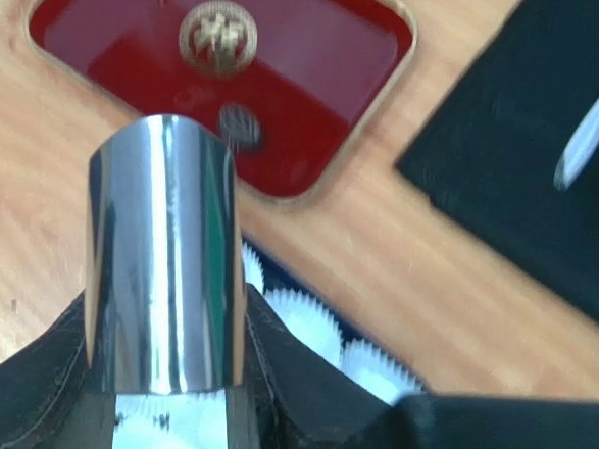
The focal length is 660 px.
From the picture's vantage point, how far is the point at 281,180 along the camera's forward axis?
44.5 centimetres

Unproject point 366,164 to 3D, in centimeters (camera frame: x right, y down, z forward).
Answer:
(4.2, -4.0, 45.8)

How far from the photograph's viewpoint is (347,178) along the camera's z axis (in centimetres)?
45.4

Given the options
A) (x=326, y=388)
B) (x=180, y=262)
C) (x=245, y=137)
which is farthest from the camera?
(x=245, y=137)

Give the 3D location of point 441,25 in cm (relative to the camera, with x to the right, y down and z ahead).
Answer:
(9.6, -14.0, 48.7)

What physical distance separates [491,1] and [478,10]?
1.2 centimetres

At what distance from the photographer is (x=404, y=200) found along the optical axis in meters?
0.454

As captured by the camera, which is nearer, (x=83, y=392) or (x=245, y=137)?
(x=83, y=392)

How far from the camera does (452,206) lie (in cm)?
44.5

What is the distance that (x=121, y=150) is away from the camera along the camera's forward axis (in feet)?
0.380

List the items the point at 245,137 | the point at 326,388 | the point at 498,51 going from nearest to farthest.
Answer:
the point at 326,388 → the point at 245,137 → the point at 498,51

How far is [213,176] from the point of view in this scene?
0.119 meters

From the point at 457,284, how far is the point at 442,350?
1.71 inches

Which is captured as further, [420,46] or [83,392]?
[420,46]

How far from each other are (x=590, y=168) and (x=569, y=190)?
21mm

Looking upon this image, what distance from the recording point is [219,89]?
45.6 cm

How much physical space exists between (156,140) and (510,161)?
37.8 centimetres

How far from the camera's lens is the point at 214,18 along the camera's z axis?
0.468 meters

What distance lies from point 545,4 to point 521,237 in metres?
0.167

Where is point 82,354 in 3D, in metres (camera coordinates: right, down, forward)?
(-0.033, 0.020, 0.096)

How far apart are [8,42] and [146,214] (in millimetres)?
410

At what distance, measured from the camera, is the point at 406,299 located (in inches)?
17.30

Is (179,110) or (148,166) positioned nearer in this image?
(148,166)
